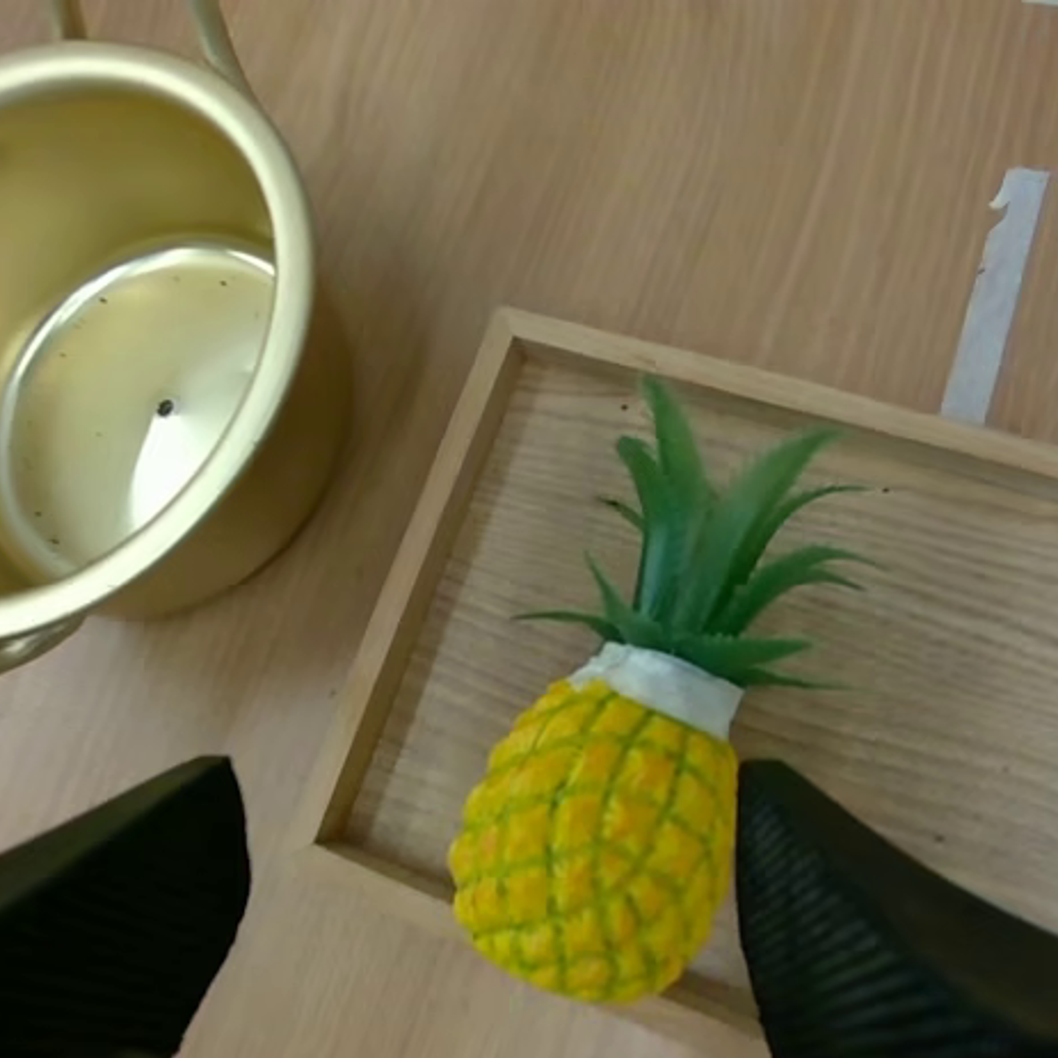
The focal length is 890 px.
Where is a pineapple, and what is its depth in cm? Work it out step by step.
Location: (590, 855)
Opposite edges: (529, 982), (746, 468)
Size in pixels = √((746 − 529)² + (982 − 468)²) = 558 px
Actual size ≈ 11.5 cm
Distance from the camera = focal length × actual size ÷ size in pixels = 890 × 11.5 ÷ 558 = 18.3 cm
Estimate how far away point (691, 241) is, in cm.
27.0
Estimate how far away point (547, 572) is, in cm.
24.5
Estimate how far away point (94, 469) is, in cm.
28.5
